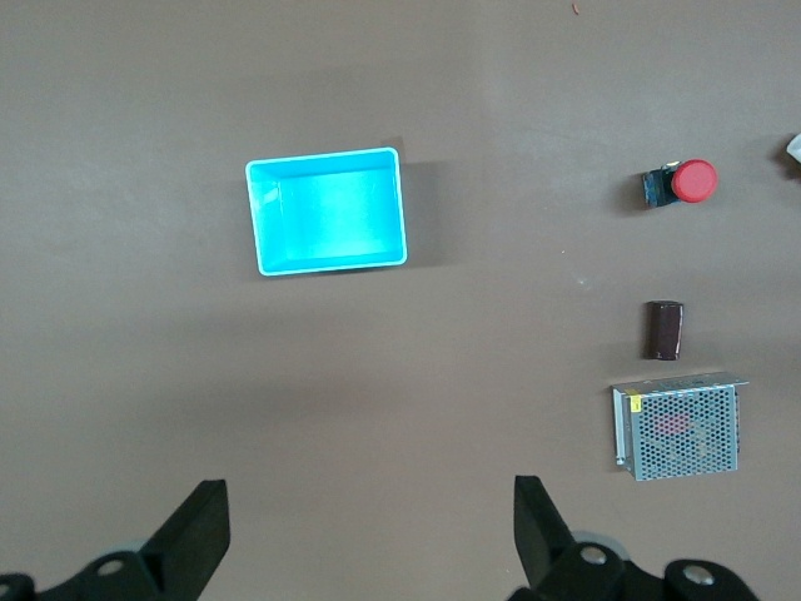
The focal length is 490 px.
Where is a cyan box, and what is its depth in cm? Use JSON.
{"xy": [328, 210], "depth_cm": 52.7}
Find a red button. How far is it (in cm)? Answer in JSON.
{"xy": [687, 183], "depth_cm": 43.8}
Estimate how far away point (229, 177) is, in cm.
52.5
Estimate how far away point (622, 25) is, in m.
0.486
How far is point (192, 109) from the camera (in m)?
0.514
